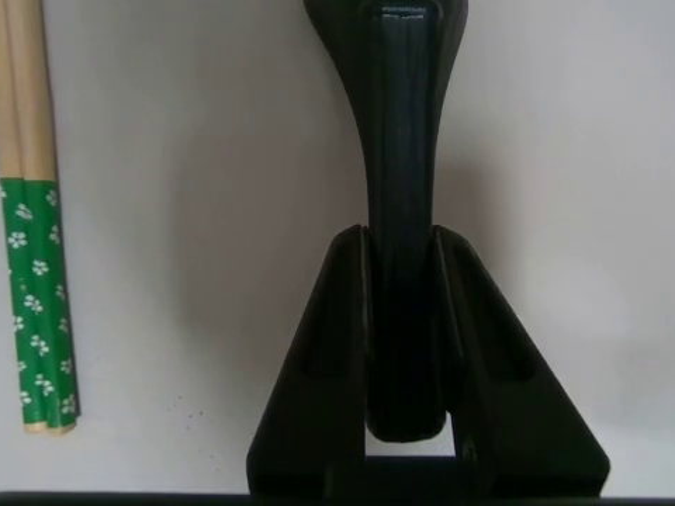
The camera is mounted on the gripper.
In camera coordinates, the surface at (661, 138) has a depth of 151 mm.
The surface at (131, 27) appears at a camera distance of 150 mm.
The range from the camera to the surface at (80, 41) is 150 mm.
The camera sees the surface at (255, 329) at a depth of 161 mm.
The photo places the surface at (513, 122) at a depth of 152 mm.
